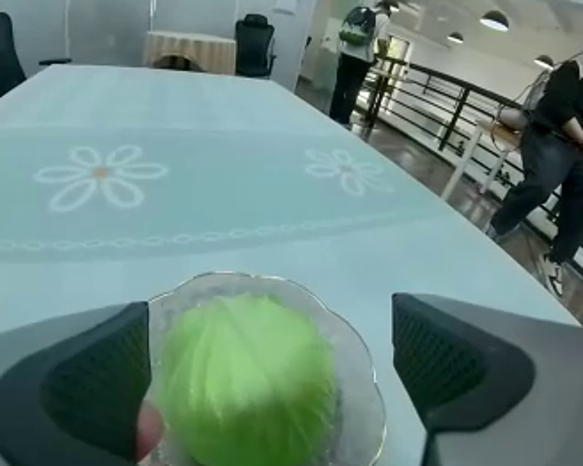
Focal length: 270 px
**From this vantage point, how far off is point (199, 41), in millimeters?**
The range from the camera to point (199, 41) is 1962 mm.

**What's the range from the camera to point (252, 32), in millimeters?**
Measured from the camera, point (252, 32) is 2711 mm away.

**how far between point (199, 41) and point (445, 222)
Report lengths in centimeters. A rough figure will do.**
The real-world distance between point (199, 41) and point (445, 222) is approximately 258 cm.

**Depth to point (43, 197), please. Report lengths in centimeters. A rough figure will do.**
The estimated depth of point (43, 197) from the camera is 22 cm.

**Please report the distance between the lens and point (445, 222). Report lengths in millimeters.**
In camera coordinates, point (445, 222) has a depth of 388 mm.

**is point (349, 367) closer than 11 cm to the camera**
No.

